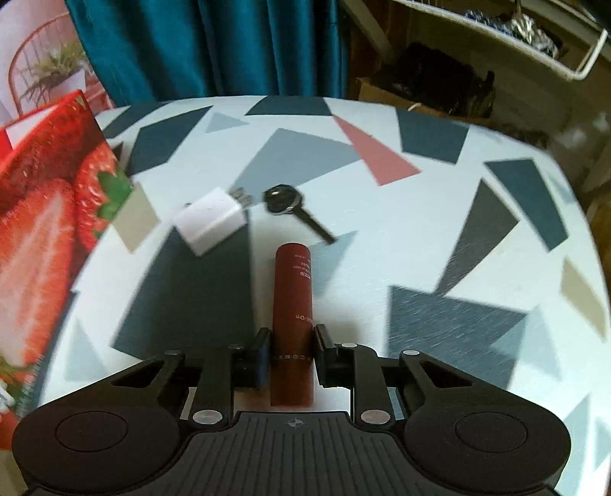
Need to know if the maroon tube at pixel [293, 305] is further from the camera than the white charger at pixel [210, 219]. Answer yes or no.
No
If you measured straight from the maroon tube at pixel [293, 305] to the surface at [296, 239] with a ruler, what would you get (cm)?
They're about 8.6 cm apart.
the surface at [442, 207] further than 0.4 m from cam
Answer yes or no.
No
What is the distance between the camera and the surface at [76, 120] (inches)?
Around 6.5 in.
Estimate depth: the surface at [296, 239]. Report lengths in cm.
Looks like 21.5 cm.
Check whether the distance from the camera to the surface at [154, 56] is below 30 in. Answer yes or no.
Yes
